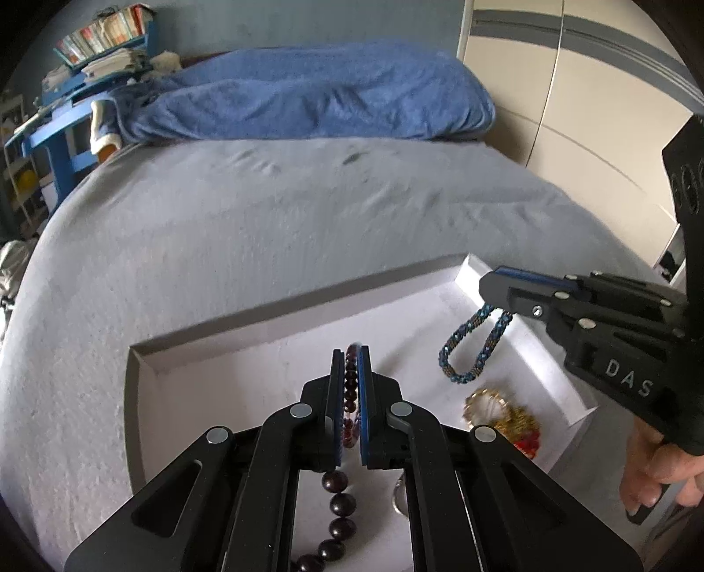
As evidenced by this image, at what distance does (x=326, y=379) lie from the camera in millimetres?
100

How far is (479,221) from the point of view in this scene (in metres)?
0.375

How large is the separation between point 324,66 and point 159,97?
1.860 ft

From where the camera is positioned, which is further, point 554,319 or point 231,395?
point 231,395

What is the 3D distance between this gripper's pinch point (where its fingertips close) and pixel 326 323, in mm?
79

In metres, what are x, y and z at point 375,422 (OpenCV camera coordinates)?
(0.007, 0.040, 0.076)

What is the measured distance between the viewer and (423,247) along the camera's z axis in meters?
0.305

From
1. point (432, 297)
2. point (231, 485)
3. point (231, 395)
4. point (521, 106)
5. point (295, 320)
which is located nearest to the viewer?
point (231, 485)

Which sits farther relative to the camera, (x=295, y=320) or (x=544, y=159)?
(x=544, y=159)

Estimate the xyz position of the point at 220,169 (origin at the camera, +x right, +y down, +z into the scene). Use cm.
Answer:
(-24.9, -23.0, 43.5)

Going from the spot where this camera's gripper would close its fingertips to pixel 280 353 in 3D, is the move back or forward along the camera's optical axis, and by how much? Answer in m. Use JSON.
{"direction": "forward", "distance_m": 0.055}

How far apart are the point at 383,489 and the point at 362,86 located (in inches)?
39.33

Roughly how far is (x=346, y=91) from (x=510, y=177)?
56.0 centimetres

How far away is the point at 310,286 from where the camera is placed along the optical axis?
9.61 inches

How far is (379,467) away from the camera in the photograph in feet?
0.219

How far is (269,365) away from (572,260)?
1.488 feet

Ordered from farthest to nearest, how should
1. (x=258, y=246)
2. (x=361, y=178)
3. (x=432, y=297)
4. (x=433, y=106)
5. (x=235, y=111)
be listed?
(x=433, y=106) > (x=235, y=111) > (x=361, y=178) > (x=258, y=246) > (x=432, y=297)

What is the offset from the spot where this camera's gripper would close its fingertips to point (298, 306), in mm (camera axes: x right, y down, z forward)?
(-36, -24, 53)

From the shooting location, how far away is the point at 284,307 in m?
0.179

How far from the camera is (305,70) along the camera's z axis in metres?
0.699

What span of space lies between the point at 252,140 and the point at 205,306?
0.625m

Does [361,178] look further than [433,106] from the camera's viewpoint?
No

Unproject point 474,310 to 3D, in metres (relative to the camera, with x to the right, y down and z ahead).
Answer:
(0.113, 0.018, 0.232)

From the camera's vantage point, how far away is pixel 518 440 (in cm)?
14.1

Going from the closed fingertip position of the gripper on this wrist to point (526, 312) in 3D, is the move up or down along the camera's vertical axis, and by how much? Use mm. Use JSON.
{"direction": "up", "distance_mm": 25}

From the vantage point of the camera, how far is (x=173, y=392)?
150mm

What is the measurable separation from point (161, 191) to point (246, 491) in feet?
1.636
